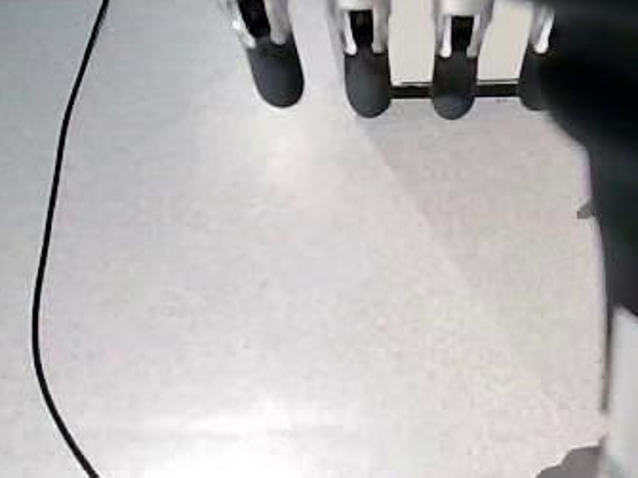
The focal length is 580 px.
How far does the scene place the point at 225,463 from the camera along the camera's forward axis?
0.50 m

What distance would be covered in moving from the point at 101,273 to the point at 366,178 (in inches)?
10.90

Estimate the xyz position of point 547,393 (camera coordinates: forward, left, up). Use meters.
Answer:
(0.454, -0.191, -0.129)

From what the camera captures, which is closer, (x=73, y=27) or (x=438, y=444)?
(x=438, y=444)

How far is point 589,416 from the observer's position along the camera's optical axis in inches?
17.35

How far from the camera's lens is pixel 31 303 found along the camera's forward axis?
0.62 m

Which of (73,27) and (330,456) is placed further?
(73,27)

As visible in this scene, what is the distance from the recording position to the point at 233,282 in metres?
0.57

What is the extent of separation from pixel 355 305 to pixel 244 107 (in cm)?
25.7

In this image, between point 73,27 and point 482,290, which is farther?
point 73,27

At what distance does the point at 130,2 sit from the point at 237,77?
0.18m

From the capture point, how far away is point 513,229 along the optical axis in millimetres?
525

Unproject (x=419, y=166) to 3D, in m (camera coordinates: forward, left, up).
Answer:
(0.578, -0.101, 0.071)

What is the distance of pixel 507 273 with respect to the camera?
50.8 centimetres

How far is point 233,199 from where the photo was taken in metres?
0.61

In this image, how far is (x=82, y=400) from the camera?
1.851 ft

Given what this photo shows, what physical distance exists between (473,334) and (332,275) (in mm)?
144

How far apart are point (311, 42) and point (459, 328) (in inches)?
14.23

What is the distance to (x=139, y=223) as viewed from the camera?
62.9 cm

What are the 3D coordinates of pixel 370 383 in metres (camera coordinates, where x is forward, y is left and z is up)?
(0.498, -0.045, -0.127)

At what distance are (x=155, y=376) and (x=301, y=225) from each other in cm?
19.4
